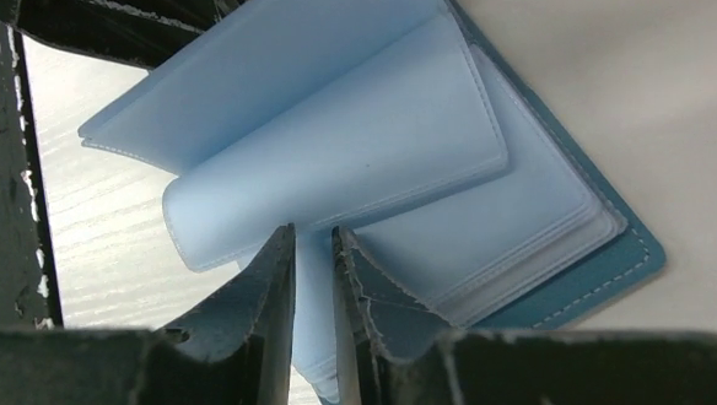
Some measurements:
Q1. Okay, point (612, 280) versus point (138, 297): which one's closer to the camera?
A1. Point (612, 280) is closest.

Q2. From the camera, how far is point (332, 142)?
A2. Point (332, 142) sits about 147 millimeters away.

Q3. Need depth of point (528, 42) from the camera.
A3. Approximately 159 millimeters.

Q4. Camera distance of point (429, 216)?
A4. It's 151 millimeters away.

